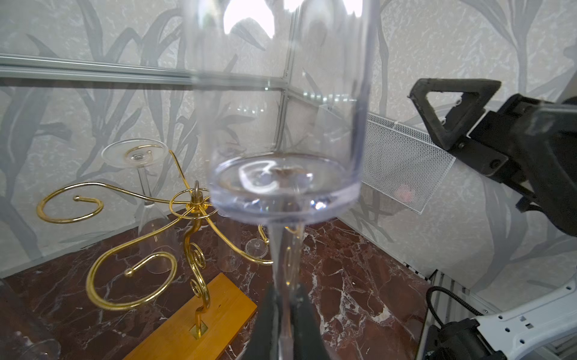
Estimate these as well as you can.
How far are the surface at x=53, y=298 and the surface at x=515, y=58 from each other? Tell me briefly.
Roughly 110.2 cm.
Could you figure out which of the surface at x=376, y=70 and the surface at x=515, y=58 is farther away? Answer in a sentence.
I'd go with the surface at x=376, y=70.
Is the surface at x=418, y=203 or the surface at x=438, y=252 the nearer one? Answer in a sentence.
The surface at x=418, y=203 is closer.
Tell me how far it is between the surface at x=242, y=289 and the surface at x=438, y=252. Tell me briefly.
Approximately 62.9 cm.
What's the distance from my viewpoint to the surface at x=97, y=129? Tell me briefly.
Maybe 46.2 cm.
Report the point-to-point distance between the surface at x=97, y=129 and the surface at x=418, y=203. Tell me briefly.
Around 83.0 cm, point to point.
